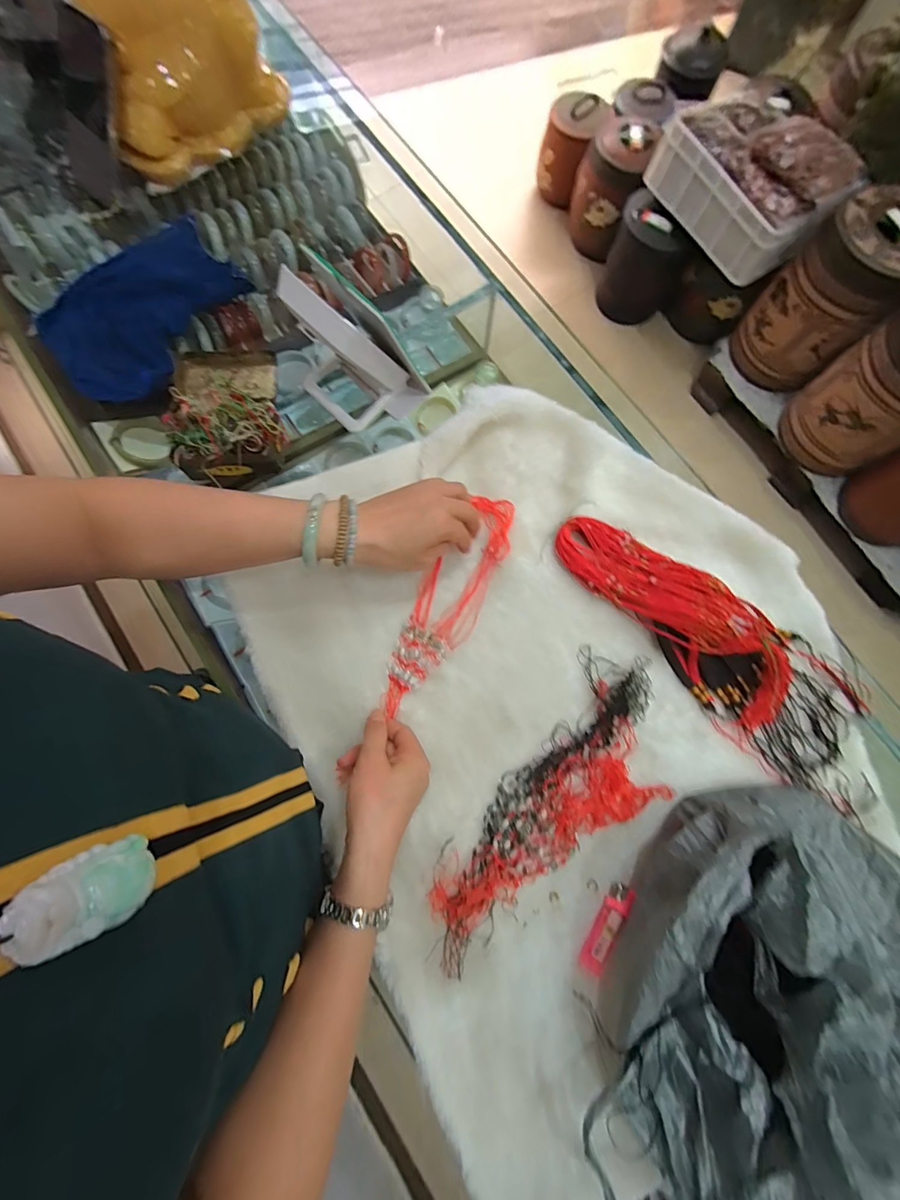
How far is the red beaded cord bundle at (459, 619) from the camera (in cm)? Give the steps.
Edge pixels: (492, 499), (391, 719)
Real size ~ 25.8 cm
Apparent size = sqrt((492 - 391)**2 + (719 - 499)**2) = 242 px
Focal length ~ 430 px
Depth = focal length * real size / apparent size = 430 * 25.8 / 242 = 45.8 cm
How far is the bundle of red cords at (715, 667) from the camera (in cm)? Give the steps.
Edge pixels: (561, 525), (841, 753)
Real size ~ 37.2 cm
Apparent size = sqrt((841 - 561)**2 + (753 - 525)**2) = 361 px
Depth = focal length * real size / apparent size = 430 * 37.2 / 361 = 44.3 cm
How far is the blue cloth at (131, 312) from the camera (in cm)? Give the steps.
Edge pixels: (207, 251), (72, 387)
Real size ~ 23.8 cm
Apparent size = sqrt((207 - 72)**2 + (387 - 251)**2) = 192 px
Depth = focal length * real size / apparent size = 430 * 23.8 / 192 = 53.3 cm
